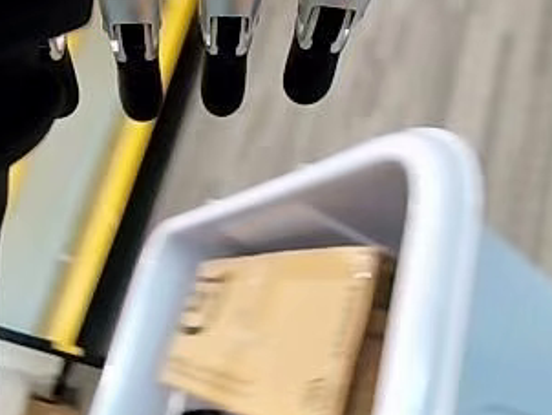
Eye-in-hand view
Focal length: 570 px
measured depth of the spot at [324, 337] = 0.351 metres
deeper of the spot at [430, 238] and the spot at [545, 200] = The spot at [545, 200]
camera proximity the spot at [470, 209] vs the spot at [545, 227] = The spot at [470, 209]
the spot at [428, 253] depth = 0.262 metres
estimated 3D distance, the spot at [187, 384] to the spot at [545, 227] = 0.455 metres
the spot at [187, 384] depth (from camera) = 0.449 metres
